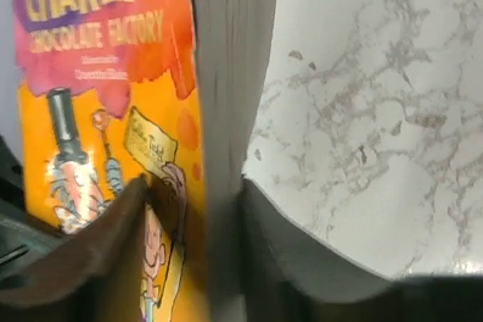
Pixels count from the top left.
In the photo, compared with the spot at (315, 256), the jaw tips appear higher.
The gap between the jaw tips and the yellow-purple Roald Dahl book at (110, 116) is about 4 cm.
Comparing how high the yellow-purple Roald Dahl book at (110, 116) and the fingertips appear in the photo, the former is higher.
